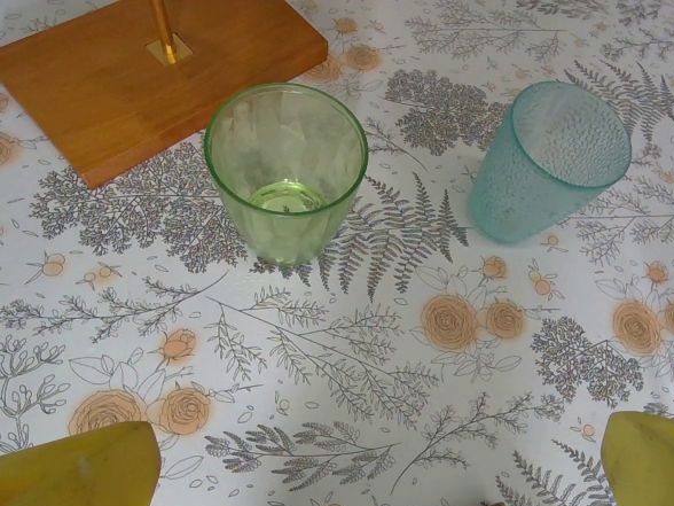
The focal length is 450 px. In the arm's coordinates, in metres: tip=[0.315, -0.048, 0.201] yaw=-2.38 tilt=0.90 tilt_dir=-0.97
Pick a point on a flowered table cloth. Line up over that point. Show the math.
Flowered table cloth: pixel (342, 402)
Where the gripper would land: (319, 465)
Gap right in the picture ≈ 0.013 m
Gap up in the picture ≈ 0.036 m
Picture right, in the arm's axes = (cos(yaw), sin(yaw)) = (cos(-2.38), sin(-2.38)) = (-0.724, -0.690)
Picture up, in the arm's axes = (-sin(yaw), cos(yaw)) = (0.690, -0.724)
Move = gap right × picture right + gap up × picture up = 0.013 × (-0.724, -0.690) + 0.036 × (0.690, -0.724) = (0.015, -0.035) m
Target = tip + move = (0.315, -0.048) + (0.015, -0.035) = (0.330, -0.083) m
Length of the move = √(0.015² + (-0.035)²) = 0.038 m
Lined up already (within 0.02 m)? 0.038 ≥ 0.02, so no
